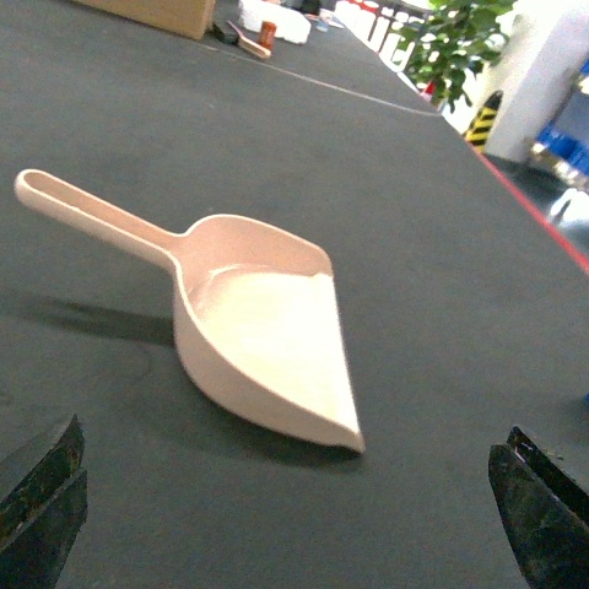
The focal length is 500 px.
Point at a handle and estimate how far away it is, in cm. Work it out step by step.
Pixel: (41, 190)
Opposite edges: (16, 180), (170, 250)
Size in the image = √((170 - 16)² + (250 - 180)²) = 169 px
Physical size ≈ 12.0 cm
Depth = focal length · physical size / size in the image = 500 · 12.0 / 169 = 35.5 cm
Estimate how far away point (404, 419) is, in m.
0.397
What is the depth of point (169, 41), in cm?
121.9
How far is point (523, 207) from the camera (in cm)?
93.1
